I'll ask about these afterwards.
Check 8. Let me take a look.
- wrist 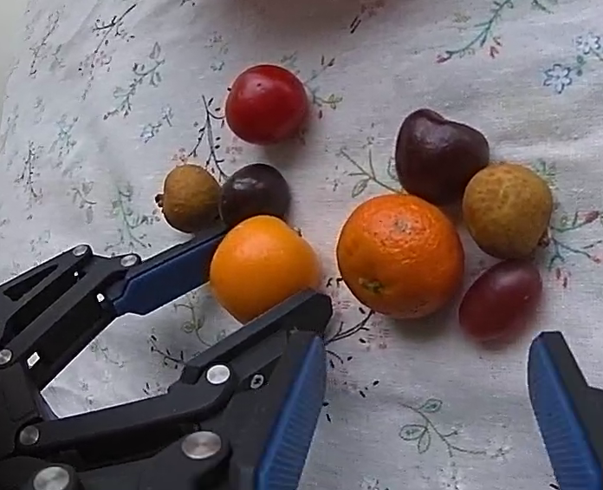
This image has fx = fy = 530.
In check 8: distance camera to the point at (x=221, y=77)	24.2 cm
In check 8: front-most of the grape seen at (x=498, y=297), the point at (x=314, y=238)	the grape seen at (x=498, y=297)
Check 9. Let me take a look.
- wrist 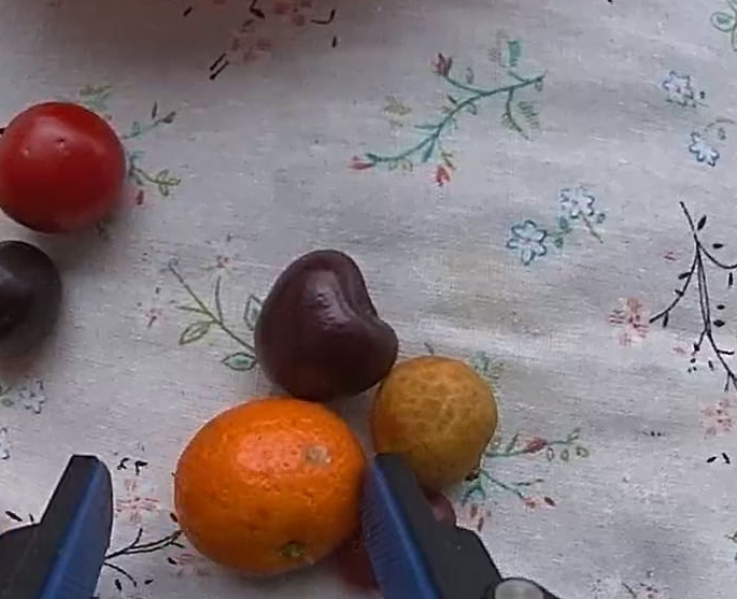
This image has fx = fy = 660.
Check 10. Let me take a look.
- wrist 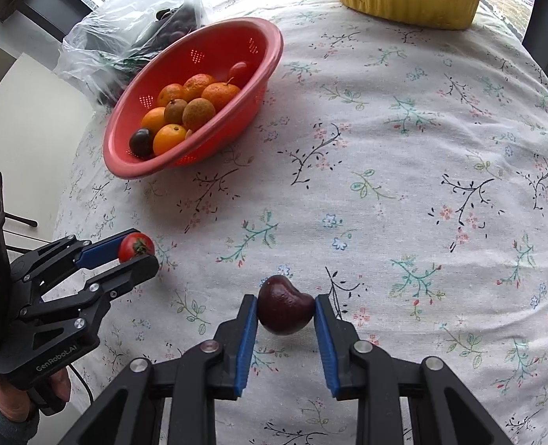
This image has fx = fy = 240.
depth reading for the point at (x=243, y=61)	19.2 cm
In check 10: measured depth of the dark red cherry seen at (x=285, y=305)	10.8 cm
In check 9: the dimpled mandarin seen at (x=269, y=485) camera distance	11.5 cm
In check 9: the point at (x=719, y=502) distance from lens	14.0 cm
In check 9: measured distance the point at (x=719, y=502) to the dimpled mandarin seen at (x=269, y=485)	11.0 cm
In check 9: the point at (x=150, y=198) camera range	15.3 cm
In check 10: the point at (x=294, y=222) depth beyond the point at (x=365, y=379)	9.9 cm
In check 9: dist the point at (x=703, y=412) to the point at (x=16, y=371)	17.1 cm
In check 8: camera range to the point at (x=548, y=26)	14.9 cm
